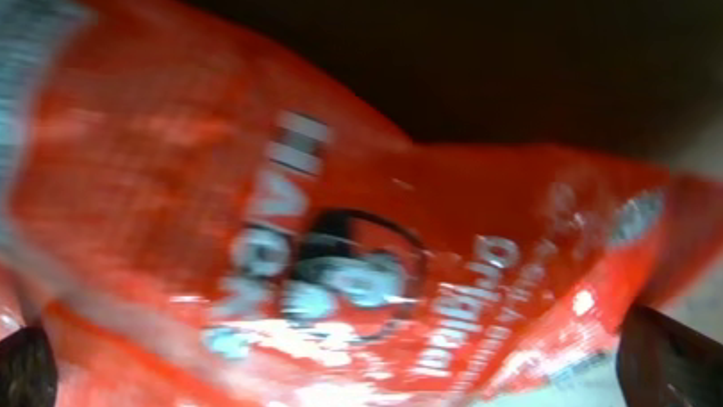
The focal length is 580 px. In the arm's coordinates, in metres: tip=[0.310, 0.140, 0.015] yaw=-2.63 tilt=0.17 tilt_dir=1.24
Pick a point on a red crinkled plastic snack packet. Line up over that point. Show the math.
Red crinkled plastic snack packet: pixel (63, 152)
Going straight down, the gripper lands at: (320, 370)
Offset right in the image ≈ -0.033 m
Offset up in the image ≈ 0.041 m
Image right, in the arm's axes = (cos(yaw), sin(yaw)) = (cos(-2.63), sin(-2.63)) = (-0.872, -0.490)
Image up, in the arm's axes = (-sin(yaw), cos(yaw)) = (0.490, -0.872)
Move = offset right × image right + offset up × image up = -0.033 × (-0.872, -0.490) + 0.041 × (0.490, -0.872) = (0.049, -0.020) m
New position = tip + move = (0.310, 0.140) + (0.049, -0.020) = (0.359, 0.120) m
Length of the move = √(0.049² + (-0.020)²) = 0.053 m
Already lined up (within 0.02 m)? 0.053 ≥ 0.02, so no
